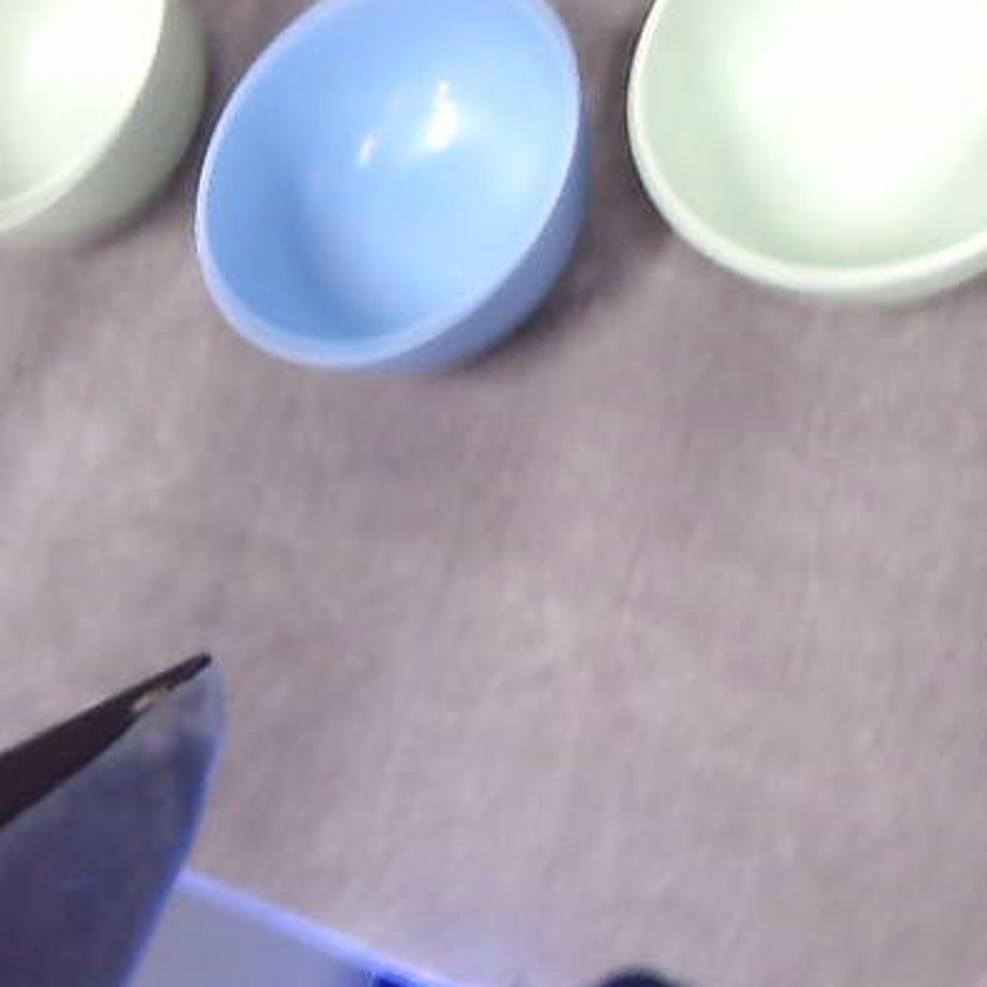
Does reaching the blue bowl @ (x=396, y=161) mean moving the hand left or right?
Left
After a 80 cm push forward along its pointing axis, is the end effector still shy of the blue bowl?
No
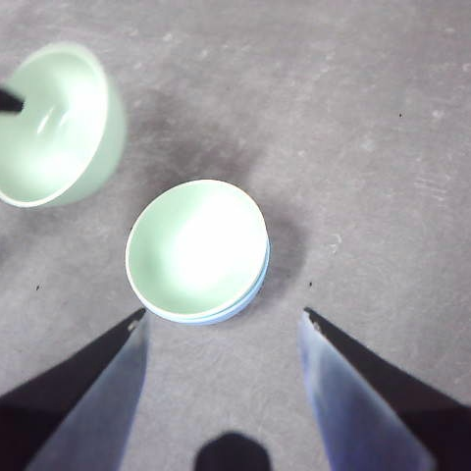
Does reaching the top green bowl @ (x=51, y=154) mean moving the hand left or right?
Left
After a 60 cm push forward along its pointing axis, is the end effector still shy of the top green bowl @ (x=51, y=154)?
No
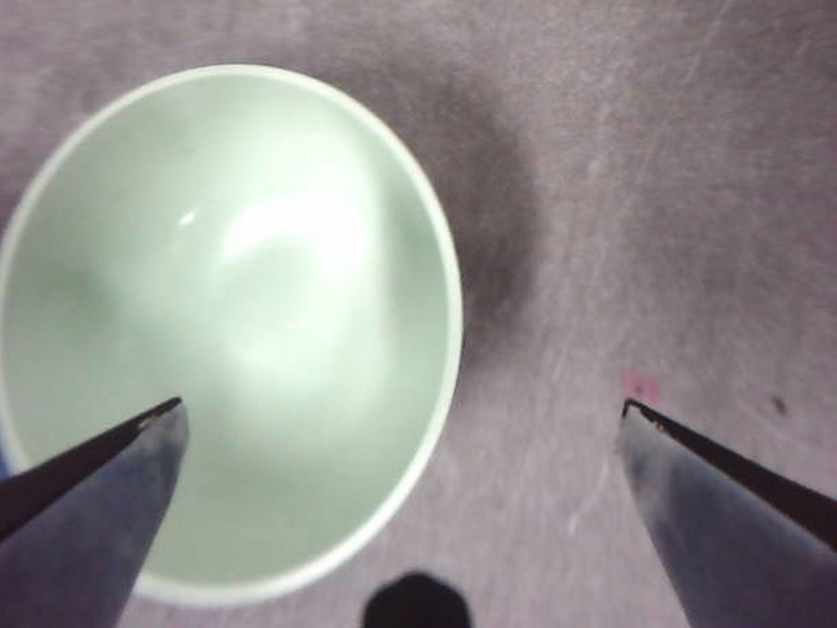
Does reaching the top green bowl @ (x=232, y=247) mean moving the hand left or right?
Left
